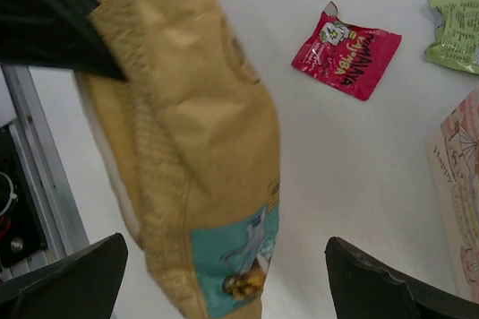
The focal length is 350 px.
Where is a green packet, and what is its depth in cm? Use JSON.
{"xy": [473, 31], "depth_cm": 37.8}
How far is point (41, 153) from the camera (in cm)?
50.0
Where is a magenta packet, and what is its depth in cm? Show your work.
Position in the image: (348, 52)
Opposite edges: (312, 34), (385, 71)
Size in pixels = sqrt((385 - 312)^2 + (71 - 34)^2) = 82 px
Real size ≈ 9.7 cm
Depth = focal length * real size / size in pixels = 350 * 9.7 / 82 = 41.4 cm
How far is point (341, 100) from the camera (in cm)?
41.7
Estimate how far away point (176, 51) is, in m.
0.14
